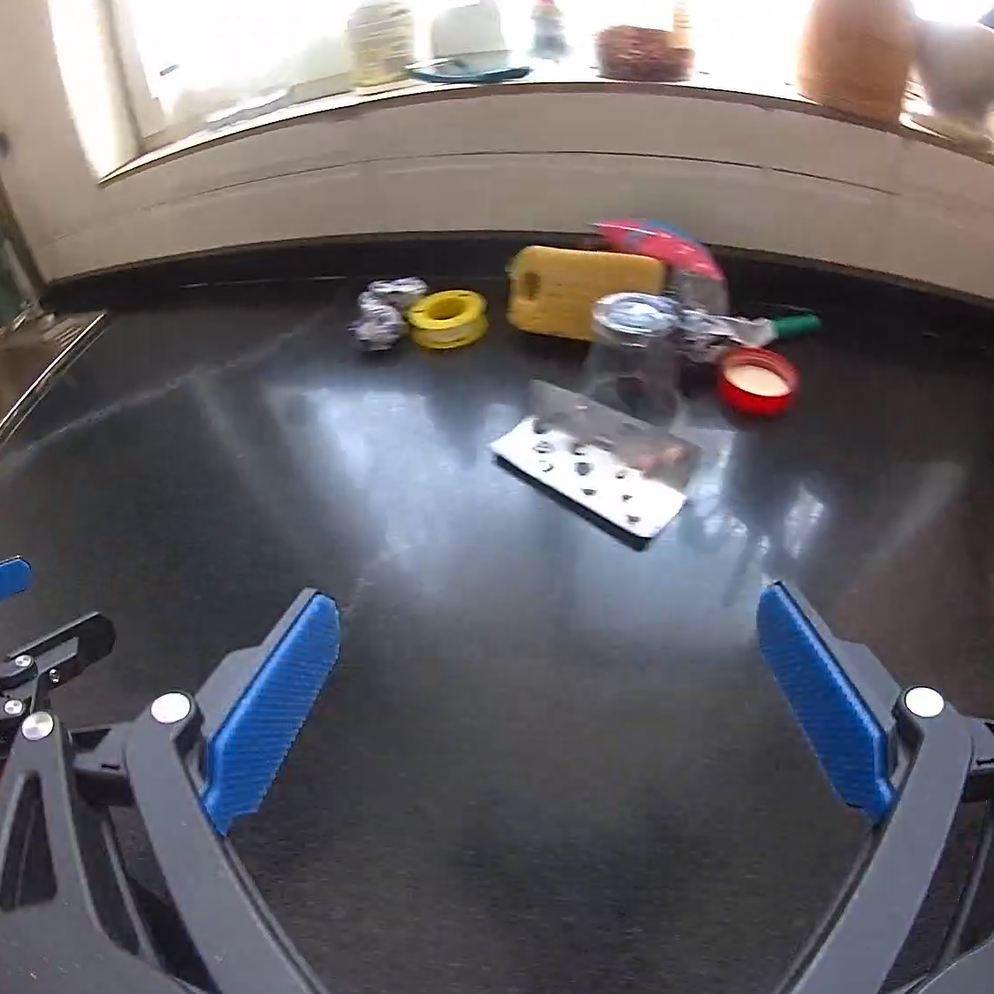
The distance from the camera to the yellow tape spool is 42.2 cm.
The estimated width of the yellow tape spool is 6.0 cm.
